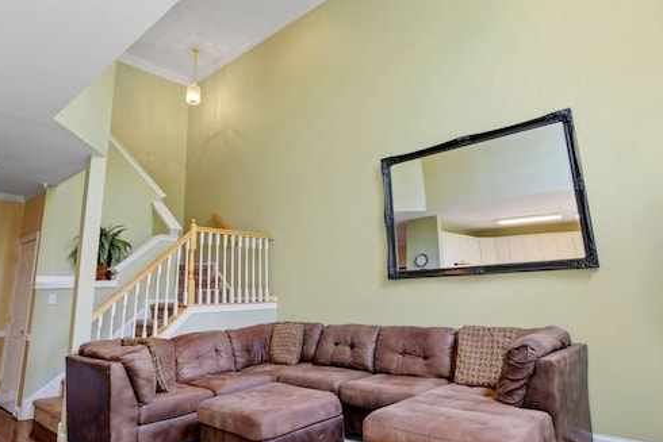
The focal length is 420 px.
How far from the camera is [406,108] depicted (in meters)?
4.59

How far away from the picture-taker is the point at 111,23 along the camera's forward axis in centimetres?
218

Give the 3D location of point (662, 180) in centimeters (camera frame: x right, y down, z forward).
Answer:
(239, -30, 305)

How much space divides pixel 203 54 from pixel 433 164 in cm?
504

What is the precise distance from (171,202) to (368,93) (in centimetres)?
450

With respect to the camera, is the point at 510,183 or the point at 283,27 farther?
the point at 283,27

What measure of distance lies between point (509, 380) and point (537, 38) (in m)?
2.91

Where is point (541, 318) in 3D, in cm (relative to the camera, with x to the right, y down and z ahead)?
(172, 79, 349)

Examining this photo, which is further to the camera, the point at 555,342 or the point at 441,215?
the point at 441,215

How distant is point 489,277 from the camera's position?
382 centimetres

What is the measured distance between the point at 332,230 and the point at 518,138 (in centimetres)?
234

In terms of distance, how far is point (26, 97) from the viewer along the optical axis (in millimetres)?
2897

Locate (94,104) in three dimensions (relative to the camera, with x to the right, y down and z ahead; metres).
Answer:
(-2.22, -1.09, 3.88)

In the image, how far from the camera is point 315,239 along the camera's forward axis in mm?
5292

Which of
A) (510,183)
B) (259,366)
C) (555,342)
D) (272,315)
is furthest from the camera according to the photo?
(272,315)

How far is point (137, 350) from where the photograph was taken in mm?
3262

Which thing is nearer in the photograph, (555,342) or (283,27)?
(555,342)

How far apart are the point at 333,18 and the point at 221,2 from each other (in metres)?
1.69

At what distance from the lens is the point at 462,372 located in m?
3.43

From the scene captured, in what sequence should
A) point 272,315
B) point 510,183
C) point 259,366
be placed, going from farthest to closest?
point 272,315
point 259,366
point 510,183

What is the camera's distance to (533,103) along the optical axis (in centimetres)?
369

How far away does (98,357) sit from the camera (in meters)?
3.33

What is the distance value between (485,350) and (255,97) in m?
4.99
